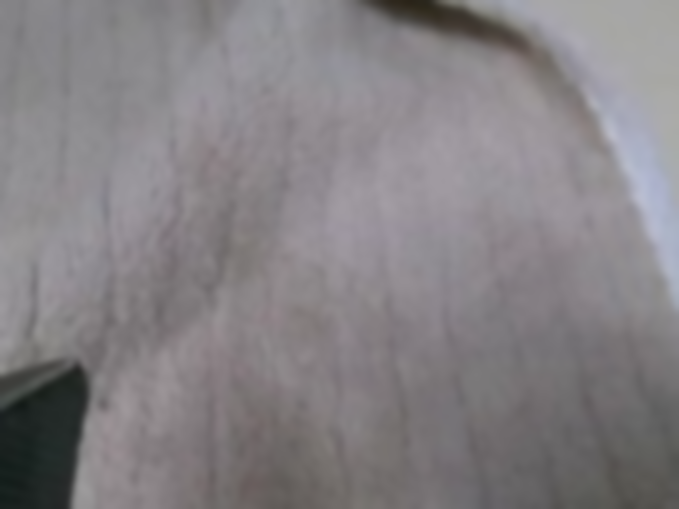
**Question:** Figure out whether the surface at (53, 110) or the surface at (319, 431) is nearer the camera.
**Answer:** surface at (319, 431)

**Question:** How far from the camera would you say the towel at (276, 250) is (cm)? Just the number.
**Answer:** 16.1

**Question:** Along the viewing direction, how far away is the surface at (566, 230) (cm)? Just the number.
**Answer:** 17.3

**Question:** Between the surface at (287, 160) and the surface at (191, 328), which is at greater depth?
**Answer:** surface at (287, 160)

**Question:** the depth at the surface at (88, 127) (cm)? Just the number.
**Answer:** 17.5

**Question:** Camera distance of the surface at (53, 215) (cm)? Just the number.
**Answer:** 15.7

